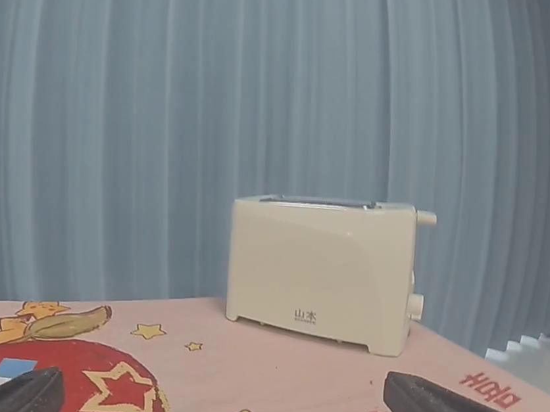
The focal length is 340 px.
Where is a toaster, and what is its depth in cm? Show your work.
Pixel: (312, 266)
Edge pixels: (229, 254), (414, 282)
Apparent size = √((414 − 229)² + (282 − 254)²) = 187 px
Actual size ≈ 21.8 cm
Depth = focal length × actual size ÷ apparent size = 340 × 21.8 ÷ 187 = 39.6 cm
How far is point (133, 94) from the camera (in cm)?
91.9
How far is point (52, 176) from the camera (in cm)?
89.1
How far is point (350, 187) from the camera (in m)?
1.122
